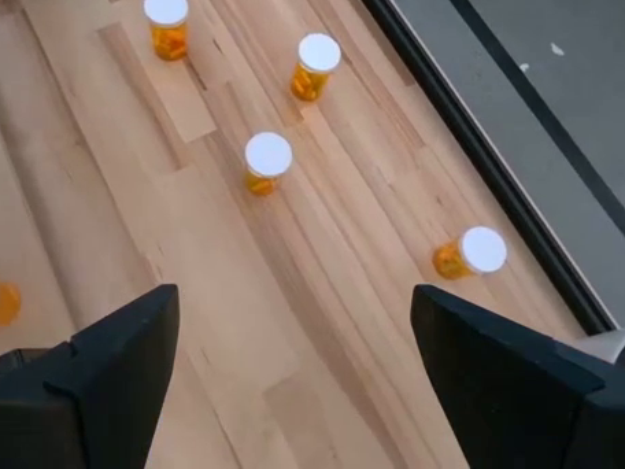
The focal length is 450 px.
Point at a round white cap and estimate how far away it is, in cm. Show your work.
Position in the image: (166, 3)
Endpoints: (144, 7), (188, 7)
Apparent size = 188 - 144 = 44 px
Actual size ~ 4.5 cm
Depth = focal length * actual size / apparent size = 450 * 4.5 / 44 = 46.0 cm
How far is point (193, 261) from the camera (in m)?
0.46
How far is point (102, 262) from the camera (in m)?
0.45
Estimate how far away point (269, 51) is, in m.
0.54
